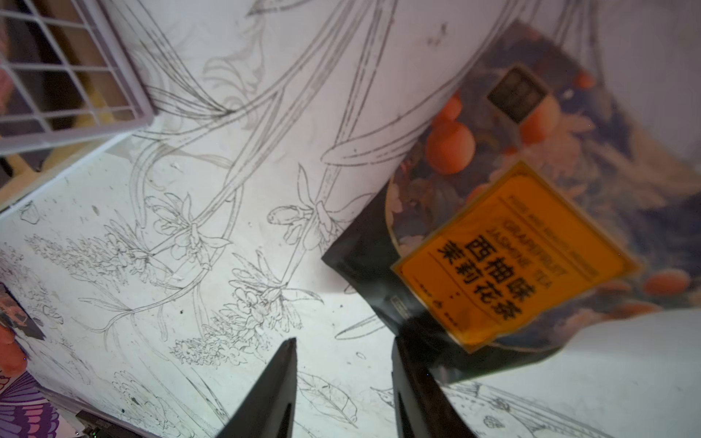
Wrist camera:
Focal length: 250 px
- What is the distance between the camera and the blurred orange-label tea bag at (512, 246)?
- 66 mm
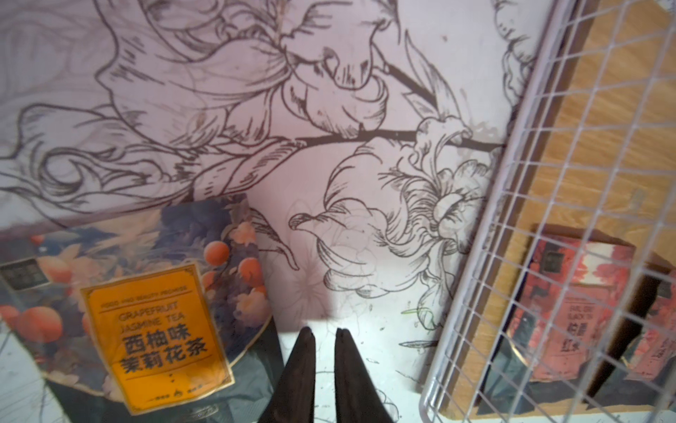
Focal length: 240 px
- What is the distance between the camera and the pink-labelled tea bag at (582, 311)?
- 114 mm
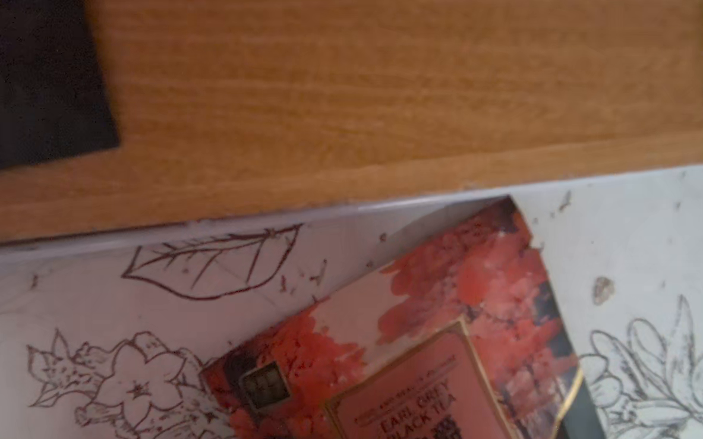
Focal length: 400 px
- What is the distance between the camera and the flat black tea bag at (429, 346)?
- 92 mm
